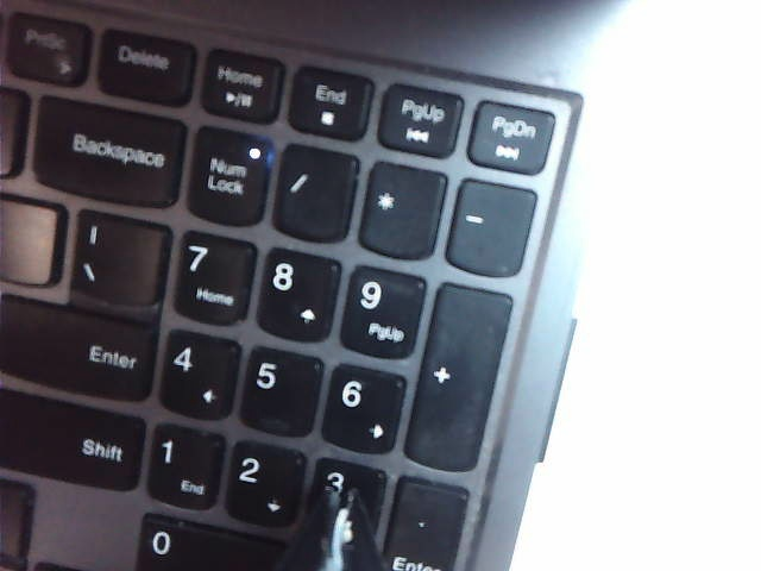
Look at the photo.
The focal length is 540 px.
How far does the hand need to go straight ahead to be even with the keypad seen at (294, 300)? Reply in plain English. 2.0 centimetres from the fingertips.
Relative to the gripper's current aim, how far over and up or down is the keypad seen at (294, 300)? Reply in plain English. I'd say 0.8 centimetres to the left and 2.8 centimetres up.
